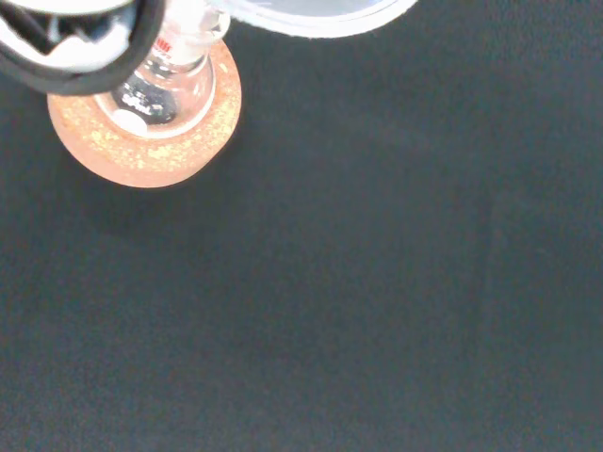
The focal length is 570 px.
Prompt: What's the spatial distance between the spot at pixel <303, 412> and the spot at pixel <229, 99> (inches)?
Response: 6.0

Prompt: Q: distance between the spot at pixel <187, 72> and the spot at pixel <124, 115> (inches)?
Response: 1.2

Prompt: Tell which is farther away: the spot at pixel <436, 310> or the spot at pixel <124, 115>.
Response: spot at pixel <436, 310>

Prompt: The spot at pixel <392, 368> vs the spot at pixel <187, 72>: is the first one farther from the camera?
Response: Yes.

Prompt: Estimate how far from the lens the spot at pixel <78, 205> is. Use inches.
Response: 9.9

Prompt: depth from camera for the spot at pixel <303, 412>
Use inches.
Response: 10.9

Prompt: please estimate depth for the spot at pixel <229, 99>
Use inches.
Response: 10.0

